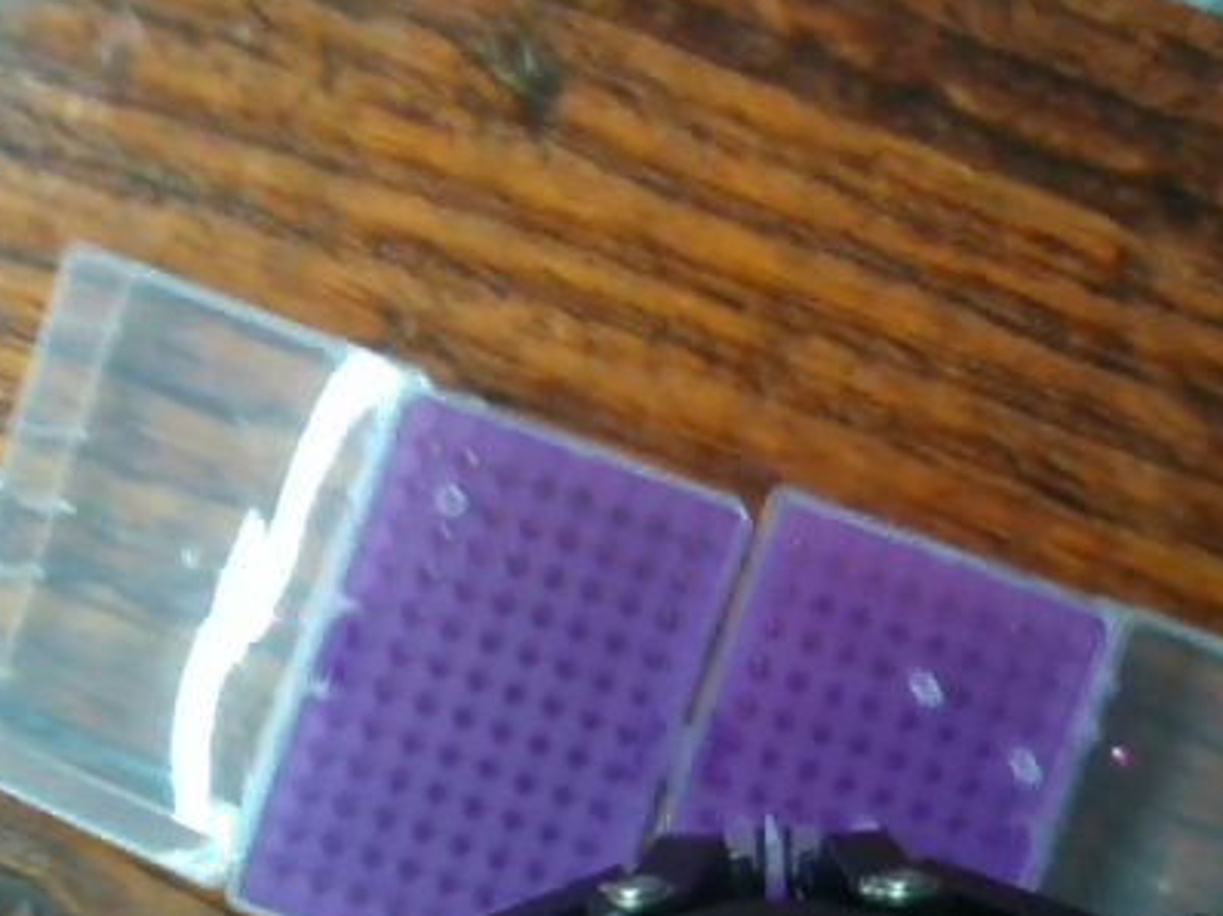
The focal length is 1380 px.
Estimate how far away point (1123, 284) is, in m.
0.35
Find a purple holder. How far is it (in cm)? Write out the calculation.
Position in the image: (465, 785)
Endpoints: (323, 641), (667, 765)
Apparent size = √((667 - 323)² + (765 - 641)²) = 366 px
Physical size ≈ 8.1 cm
Depth = focal length · physical size / apparent size = 1380 · 8.1 / 366 = 30.5 cm
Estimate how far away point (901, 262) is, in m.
0.35
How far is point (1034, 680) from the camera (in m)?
0.31
